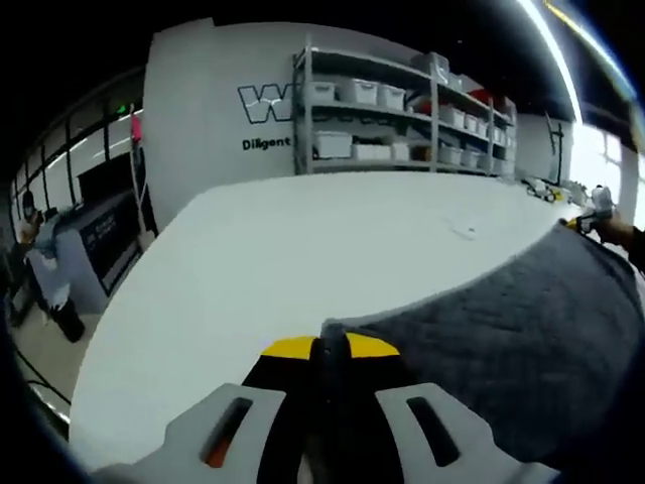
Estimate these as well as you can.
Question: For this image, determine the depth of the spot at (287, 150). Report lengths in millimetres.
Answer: 2190 millimetres

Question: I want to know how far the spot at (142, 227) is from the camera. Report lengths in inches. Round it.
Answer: 61 inches

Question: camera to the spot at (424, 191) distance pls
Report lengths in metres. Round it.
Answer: 0.51 metres

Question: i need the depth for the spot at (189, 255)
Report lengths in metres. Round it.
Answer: 0.23 metres

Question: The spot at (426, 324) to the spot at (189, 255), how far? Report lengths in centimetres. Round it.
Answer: 26 centimetres

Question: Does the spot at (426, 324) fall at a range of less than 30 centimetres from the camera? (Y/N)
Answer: Y

